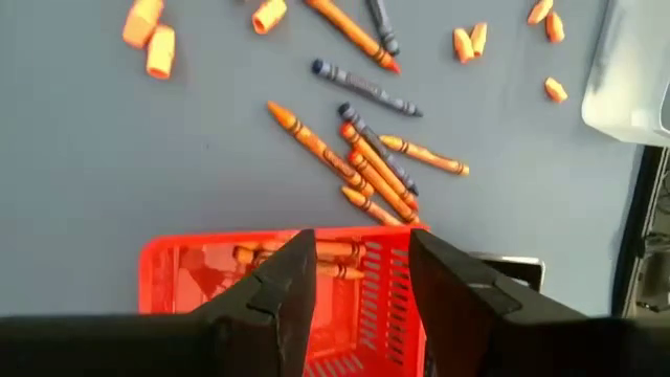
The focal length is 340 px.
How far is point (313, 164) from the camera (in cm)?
21.9
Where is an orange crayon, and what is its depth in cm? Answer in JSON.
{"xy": [306, 136], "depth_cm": 20.8}
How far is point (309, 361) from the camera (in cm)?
23.3
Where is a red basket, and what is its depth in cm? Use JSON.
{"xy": [366, 331], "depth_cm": 23.7}
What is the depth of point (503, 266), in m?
0.26
